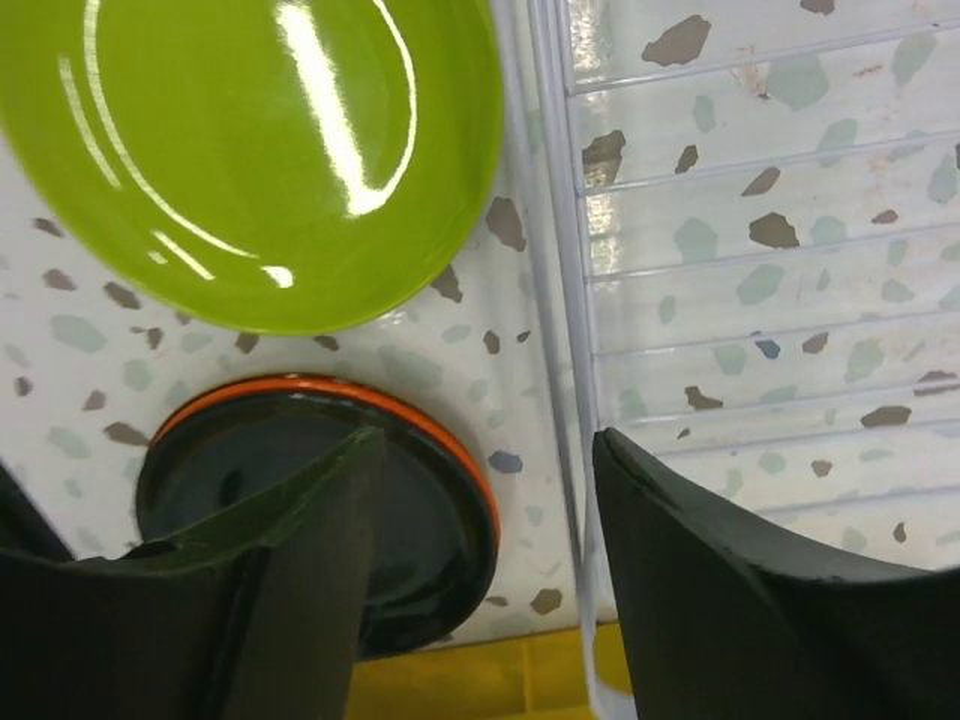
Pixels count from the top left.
gap fingertips the lime plate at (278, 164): 11.9 cm.
